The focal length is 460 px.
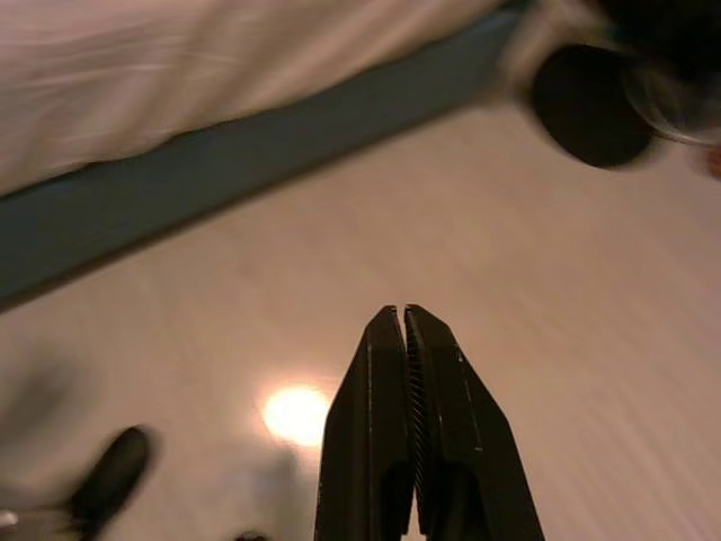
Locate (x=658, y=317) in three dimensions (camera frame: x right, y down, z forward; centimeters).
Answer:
(54.5, 9.4, 83.6)

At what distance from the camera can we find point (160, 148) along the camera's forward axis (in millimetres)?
581

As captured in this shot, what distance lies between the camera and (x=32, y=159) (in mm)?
481

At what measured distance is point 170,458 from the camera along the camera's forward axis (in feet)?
2.096

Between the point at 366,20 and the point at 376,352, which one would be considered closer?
the point at 376,352

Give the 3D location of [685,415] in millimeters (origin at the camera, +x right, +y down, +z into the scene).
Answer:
(565, 260, 795)

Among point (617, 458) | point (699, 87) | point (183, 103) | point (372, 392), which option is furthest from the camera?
point (699, 87)

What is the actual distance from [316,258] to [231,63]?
1.192 feet

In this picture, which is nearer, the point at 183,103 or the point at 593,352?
the point at 183,103

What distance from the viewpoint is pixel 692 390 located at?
80.8cm

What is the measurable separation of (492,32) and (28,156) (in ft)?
2.396

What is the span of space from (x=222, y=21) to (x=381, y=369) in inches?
19.73

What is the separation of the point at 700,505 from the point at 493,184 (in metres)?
0.635

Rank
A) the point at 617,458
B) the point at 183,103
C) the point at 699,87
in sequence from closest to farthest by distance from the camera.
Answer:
1. the point at 183,103
2. the point at 617,458
3. the point at 699,87

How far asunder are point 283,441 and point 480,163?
607 millimetres

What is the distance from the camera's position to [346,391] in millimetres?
80

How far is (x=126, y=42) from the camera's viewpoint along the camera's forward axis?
1.433 ft

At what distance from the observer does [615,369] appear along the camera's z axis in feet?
2.620

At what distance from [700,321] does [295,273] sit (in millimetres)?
746

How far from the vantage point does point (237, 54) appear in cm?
51.8

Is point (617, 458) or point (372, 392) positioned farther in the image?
point (617, 458)

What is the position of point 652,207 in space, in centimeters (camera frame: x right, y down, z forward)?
(57.9, -11.4, 90.5)

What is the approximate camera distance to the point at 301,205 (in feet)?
2.727
